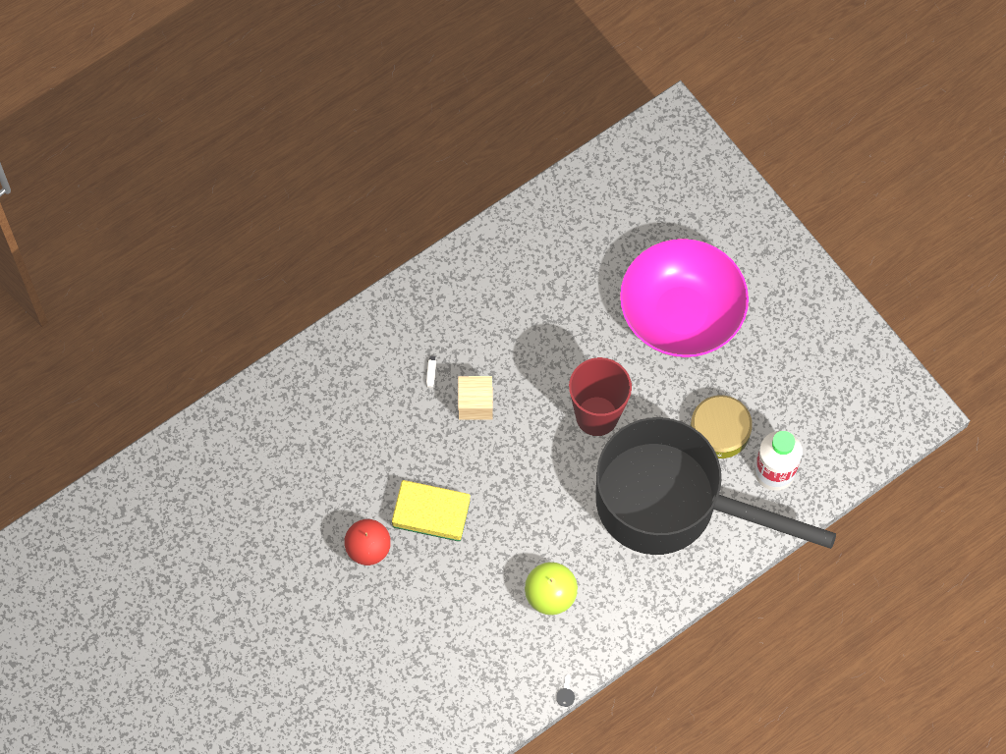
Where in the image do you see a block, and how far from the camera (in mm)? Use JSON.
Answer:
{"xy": [475, 398], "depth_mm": 3679}

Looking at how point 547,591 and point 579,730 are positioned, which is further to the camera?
point 579,730

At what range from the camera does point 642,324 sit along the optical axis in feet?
12.32

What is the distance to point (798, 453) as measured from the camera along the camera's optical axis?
11.823 feet

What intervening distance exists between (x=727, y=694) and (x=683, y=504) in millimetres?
815

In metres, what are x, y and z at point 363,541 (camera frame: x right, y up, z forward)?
(-0.189, -0.223, 3.590)

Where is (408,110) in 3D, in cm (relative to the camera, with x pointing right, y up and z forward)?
(-17.2, 48.3, 478.7)

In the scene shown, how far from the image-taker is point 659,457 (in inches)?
145.43

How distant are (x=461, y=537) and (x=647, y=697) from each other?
86.3 centimetres

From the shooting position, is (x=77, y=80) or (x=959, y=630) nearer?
(x=959, y=630)

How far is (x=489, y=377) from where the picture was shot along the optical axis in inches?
145.27

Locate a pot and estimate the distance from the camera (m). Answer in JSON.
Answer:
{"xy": [672, 490], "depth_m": 3.677}

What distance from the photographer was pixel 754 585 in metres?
4.46

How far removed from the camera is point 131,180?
4.73 metres

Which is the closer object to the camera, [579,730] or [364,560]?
[364,560]

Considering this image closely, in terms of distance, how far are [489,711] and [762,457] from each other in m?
0.51

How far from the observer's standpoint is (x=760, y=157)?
15.608 ft

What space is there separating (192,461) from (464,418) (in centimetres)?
38.5

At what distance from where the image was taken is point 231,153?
475.4 centimetres
